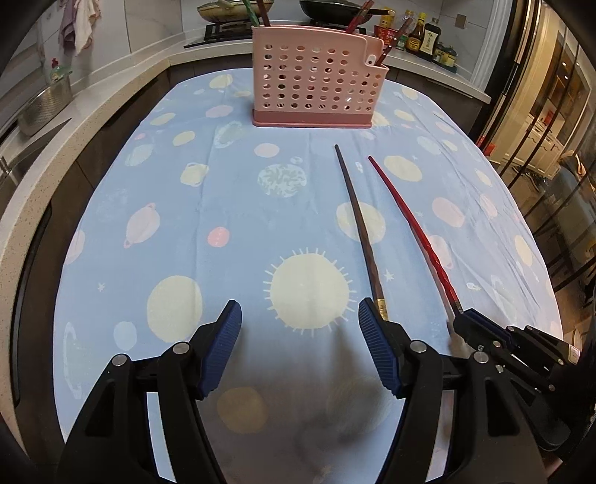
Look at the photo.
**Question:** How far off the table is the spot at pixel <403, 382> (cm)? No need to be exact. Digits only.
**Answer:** 9

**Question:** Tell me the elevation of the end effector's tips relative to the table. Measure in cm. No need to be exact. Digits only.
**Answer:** 4

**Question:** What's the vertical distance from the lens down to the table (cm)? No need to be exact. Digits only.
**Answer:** 17

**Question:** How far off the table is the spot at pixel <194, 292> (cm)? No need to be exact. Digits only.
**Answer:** 0

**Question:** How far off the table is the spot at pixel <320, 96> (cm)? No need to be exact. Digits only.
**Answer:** 5

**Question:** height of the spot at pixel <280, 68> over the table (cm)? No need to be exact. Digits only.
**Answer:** 9

